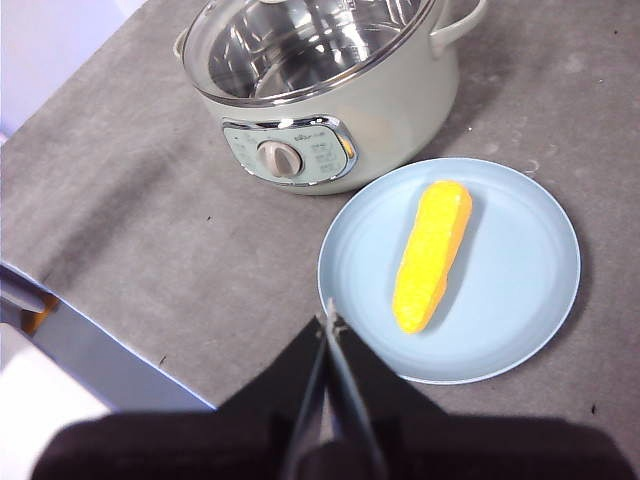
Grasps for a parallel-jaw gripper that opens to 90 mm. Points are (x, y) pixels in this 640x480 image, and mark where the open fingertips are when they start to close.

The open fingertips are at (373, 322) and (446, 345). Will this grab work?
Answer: No

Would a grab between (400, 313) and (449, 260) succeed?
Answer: No

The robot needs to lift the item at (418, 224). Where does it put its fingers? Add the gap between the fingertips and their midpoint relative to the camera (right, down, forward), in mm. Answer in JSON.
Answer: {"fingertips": [[399, 257], [467, 273]], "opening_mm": 57, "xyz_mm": [85, 22, 370]}

